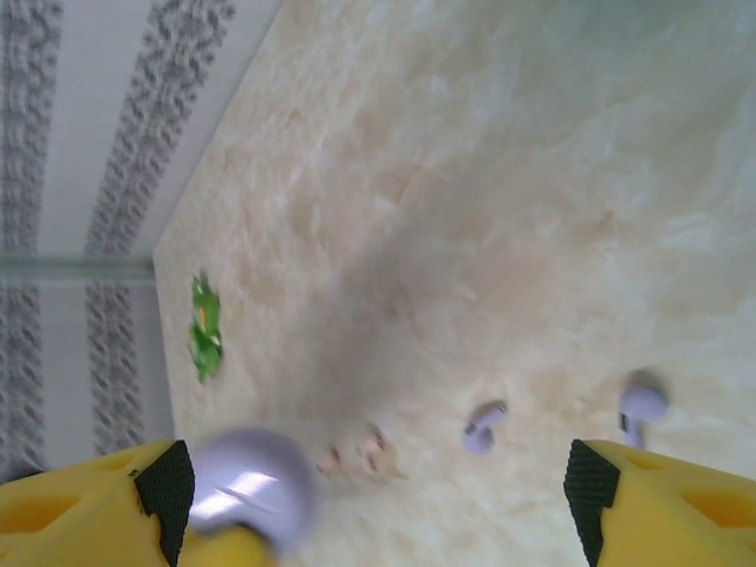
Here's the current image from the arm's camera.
Input: Is the separation between the lilac earbud @ column 642, row 404 and the tool tip below 350 millimeters? Answer in JSON.
Output: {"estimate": true}
